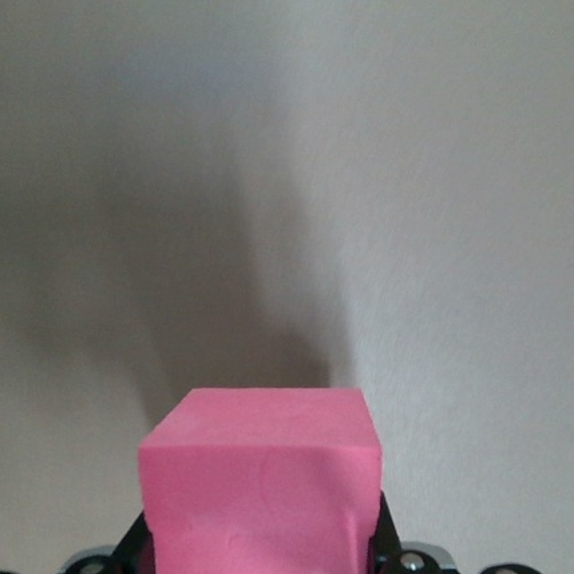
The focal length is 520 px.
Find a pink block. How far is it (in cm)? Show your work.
Pixel: (260, 478)
Endpoints: (146, 515), (376, 515)
Size in the image = 376 - 146 = 230 px
Actual size ≈ 5.6 cm
Depth = focal length × actual size / size in the image = 520 × 5.6 / 230 = 12.7 cm
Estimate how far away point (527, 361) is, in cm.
21.8
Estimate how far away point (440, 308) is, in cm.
21.4
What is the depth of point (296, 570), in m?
0.125
